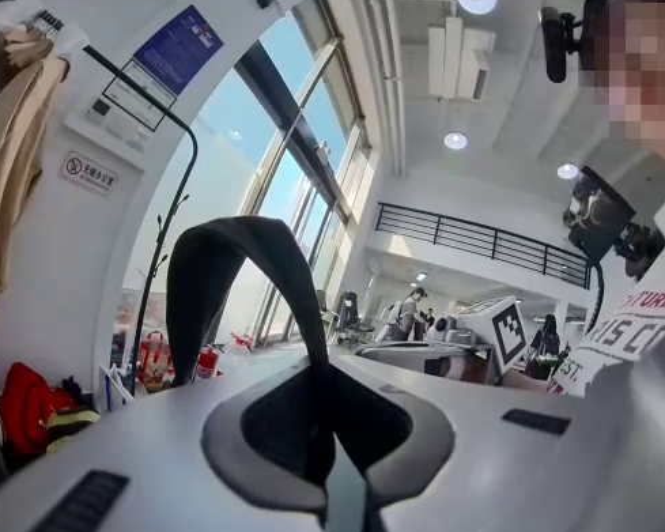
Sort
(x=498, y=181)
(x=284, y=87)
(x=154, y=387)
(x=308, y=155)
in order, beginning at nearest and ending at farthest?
(x=154, y=387)
(x=284, y=87)
(x=308, y=155)
(x=498, y=181)

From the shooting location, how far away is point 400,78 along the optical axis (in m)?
2.64

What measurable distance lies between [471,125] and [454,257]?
3.11 metres

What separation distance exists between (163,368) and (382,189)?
18.211 feet

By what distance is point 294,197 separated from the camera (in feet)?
8.01

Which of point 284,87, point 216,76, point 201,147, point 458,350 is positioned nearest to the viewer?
point 458,350

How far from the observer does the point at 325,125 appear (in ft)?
8.96

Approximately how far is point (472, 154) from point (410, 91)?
8.193 ft

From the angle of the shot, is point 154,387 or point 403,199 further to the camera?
point 403,199

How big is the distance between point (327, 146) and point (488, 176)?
4.84m

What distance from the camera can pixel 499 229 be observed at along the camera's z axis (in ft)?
14.30

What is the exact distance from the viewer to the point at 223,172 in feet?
4.68

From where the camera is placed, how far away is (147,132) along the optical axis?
1.962 feet

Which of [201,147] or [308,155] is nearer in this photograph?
[201,147]

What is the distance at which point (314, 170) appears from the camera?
8.317ft

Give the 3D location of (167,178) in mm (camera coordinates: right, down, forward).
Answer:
(-1066, -564, 1036)

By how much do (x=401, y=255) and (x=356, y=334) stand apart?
2159 millimetres

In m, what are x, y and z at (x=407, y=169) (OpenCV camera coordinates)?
(2.078, -2.628, 5.162)

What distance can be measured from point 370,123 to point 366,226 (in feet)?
7.43

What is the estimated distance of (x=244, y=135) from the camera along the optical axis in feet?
4.85

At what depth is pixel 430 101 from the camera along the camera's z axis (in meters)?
3.44

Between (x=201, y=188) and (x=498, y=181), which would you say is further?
(x=498, y=181)

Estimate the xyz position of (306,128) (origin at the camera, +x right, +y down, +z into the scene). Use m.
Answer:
(-0.274, -1.547, 2.023)
